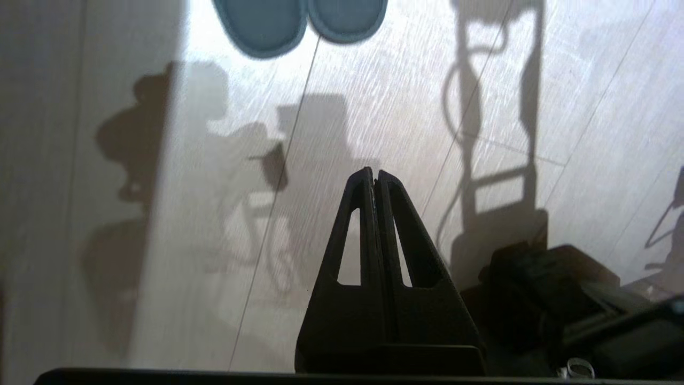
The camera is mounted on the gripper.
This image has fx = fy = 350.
camera range to the spot at pixel (451, 131) ... 43cm
shallower of the spot at pixel (151, 293) and the spot at pixel (49, 130) ... The spot at pixel (49, 130)
depth to the spot at pixel (211, 178) ... 37cm
excess range of the spot at pixel (583, 272) relative to the spot at pixel (14, 251) ... 26cm
the spot at pixel (517, 90) observed depth ... 43cm
the spot at pixel (151, 293) → the spot at pixel (583, 272) length ... 68cm
